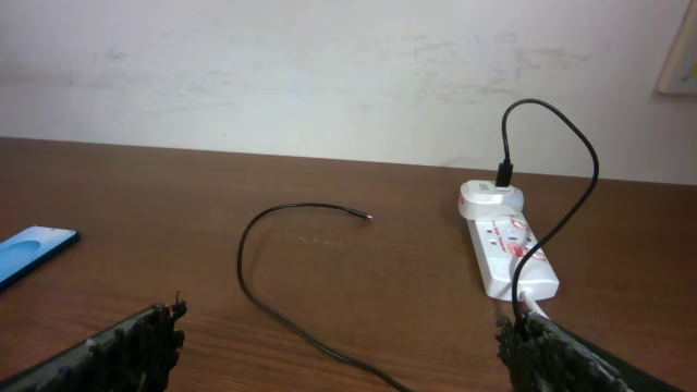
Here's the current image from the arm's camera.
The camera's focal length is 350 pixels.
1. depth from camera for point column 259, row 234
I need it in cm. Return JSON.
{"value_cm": 44.6}
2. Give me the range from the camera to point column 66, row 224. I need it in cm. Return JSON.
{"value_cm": 47.2}
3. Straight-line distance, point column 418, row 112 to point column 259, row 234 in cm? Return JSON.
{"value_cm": 33.1}
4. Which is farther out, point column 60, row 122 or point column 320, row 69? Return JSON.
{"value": "point column 60, row 122"}
